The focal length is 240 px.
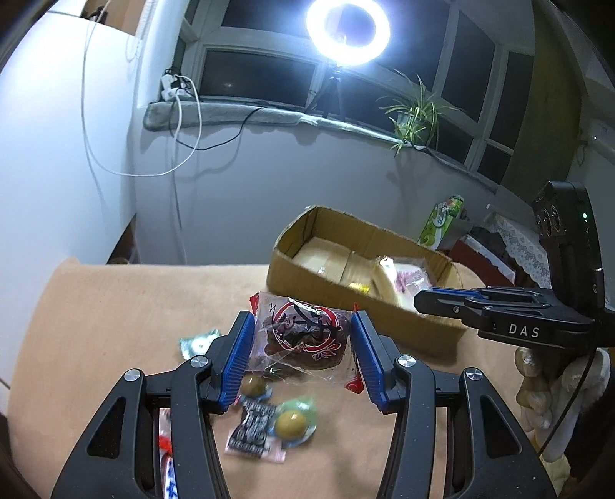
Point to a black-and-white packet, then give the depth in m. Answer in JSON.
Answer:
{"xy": [250, 430], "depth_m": 0.146}

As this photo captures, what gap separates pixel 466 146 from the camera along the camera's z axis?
1.61 meters

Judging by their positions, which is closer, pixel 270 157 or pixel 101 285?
pixel 101 285

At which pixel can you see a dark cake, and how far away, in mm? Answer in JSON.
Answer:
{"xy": [303, 334], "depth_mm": 112}

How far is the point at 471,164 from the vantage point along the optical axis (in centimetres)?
169.1

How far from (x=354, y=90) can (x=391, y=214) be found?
0.93 meters

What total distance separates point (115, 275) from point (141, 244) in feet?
1.67

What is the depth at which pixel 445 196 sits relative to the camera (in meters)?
0.87

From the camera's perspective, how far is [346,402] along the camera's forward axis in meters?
0.19

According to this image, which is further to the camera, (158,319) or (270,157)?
(270,157)

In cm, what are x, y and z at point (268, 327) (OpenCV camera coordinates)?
(-1.8, 3.7, 11.4)

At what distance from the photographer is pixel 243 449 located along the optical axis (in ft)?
0.44

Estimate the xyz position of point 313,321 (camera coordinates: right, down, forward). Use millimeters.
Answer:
(5, 33, 115)

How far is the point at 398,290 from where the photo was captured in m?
0.29

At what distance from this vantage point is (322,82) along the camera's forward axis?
111.8 centimetres

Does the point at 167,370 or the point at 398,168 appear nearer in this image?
the point at 167,370

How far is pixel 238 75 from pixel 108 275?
1.29 m

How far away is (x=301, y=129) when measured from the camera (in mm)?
588
